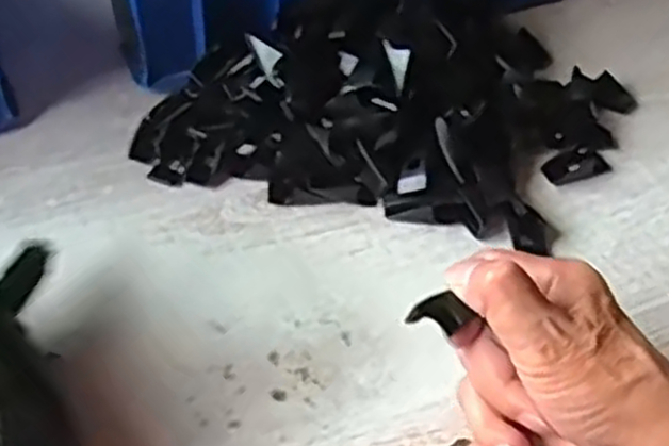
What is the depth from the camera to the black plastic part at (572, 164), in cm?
50.5
